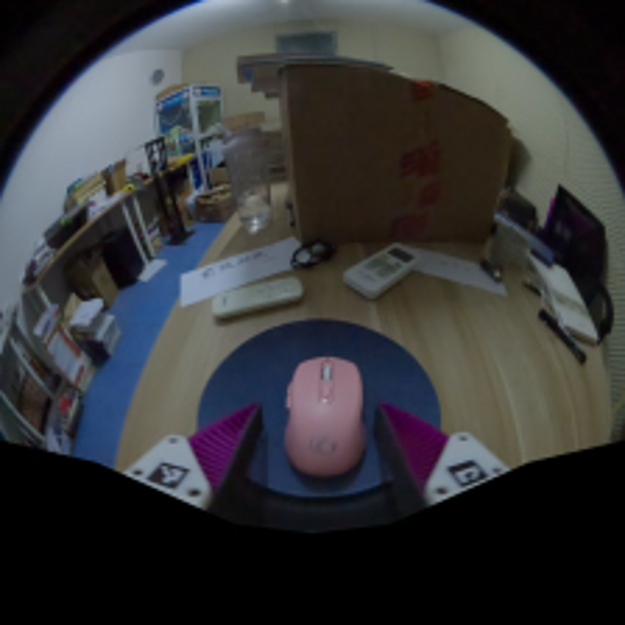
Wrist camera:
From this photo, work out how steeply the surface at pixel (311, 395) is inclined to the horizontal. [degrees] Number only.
16
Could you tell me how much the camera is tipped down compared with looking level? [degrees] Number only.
45
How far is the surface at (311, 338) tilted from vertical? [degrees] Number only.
89
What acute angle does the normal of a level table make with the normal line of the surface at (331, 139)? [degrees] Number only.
90
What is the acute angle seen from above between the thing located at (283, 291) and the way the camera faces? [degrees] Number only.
77
